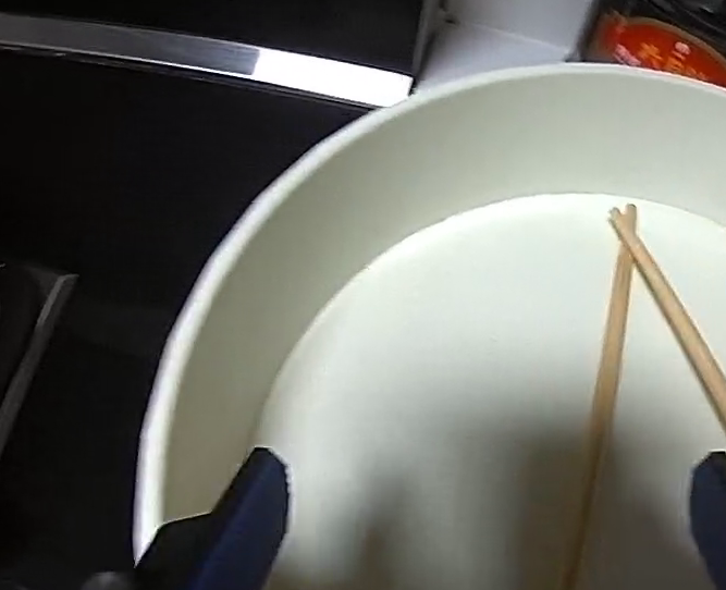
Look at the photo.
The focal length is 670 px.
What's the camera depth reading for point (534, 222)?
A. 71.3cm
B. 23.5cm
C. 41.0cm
B

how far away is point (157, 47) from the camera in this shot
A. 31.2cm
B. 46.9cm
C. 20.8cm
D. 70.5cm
A

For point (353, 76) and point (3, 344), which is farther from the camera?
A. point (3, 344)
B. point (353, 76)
B

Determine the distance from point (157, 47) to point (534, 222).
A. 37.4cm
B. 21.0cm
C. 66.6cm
B

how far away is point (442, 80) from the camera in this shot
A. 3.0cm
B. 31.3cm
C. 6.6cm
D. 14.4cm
B

